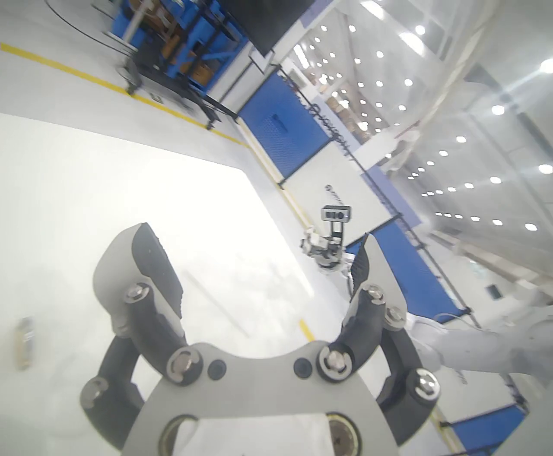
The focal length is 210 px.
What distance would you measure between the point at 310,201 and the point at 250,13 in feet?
7.704

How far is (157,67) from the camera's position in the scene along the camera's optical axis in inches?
78.47

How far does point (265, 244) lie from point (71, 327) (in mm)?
518

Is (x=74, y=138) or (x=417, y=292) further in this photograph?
(x=417, y=292)

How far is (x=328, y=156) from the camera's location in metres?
3.079

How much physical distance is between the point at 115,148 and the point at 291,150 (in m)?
3.152

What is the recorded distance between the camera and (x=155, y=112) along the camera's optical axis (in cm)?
189.7

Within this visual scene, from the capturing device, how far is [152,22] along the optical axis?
2.073 metres

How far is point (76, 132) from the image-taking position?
1.205 ft

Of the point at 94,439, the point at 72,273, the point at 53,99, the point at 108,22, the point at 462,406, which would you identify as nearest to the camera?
the point at 94,439

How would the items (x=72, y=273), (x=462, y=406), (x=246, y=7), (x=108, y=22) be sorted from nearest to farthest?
(x=72, y=273) < (x=246, y=7) < (x=108, y=22) < (x=462, y=406)

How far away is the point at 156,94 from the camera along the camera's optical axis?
208.5 centimetres

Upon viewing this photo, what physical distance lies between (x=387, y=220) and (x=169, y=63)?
10.525 feet

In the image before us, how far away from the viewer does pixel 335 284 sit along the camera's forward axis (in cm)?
319.1

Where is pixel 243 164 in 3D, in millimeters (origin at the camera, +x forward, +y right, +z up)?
(2877, -339, 893)

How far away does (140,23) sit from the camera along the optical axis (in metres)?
2.069

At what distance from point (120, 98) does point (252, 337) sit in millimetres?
2117

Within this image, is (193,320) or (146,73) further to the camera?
(146,73)

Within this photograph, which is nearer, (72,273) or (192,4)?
(72,273)

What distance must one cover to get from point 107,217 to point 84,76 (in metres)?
1.927

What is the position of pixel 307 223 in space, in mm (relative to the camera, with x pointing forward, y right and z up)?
(3374, 637, 87)

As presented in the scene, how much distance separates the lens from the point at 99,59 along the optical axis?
1677 millimetres

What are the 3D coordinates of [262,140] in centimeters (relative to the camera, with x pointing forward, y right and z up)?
(350.8, -10.6, 149.7)
